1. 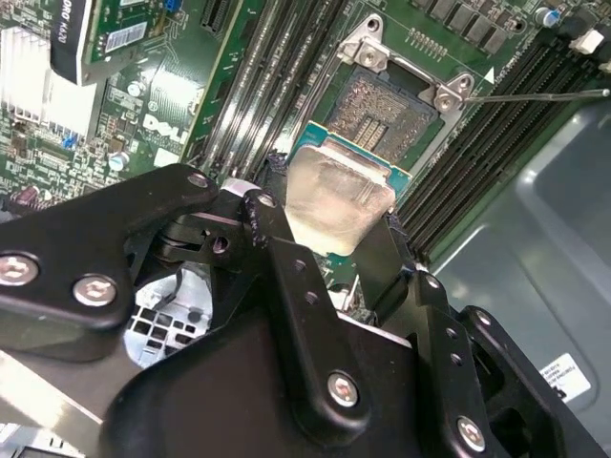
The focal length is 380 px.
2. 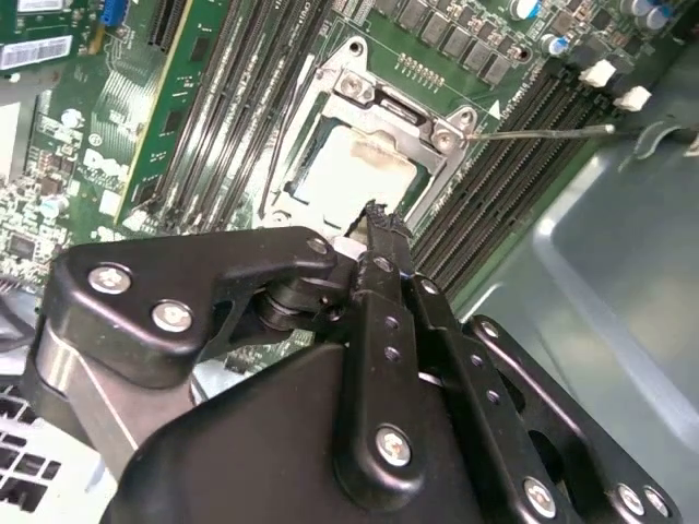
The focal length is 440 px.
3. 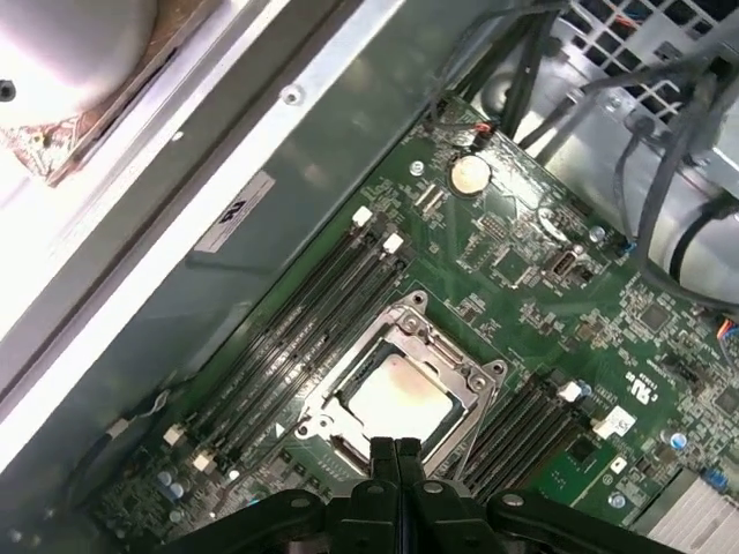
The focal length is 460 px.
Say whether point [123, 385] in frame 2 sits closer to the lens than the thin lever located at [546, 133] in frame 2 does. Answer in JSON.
{"answer": true}
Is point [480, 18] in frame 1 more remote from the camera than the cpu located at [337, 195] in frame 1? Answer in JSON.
{"answer": true}
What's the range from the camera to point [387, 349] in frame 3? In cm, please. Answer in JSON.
{"answer_cm": 24.0}
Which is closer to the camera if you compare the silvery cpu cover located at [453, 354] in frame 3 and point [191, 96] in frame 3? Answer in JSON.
{"answer": "silvery cpu cover located at [453, 354] in frame 3"}
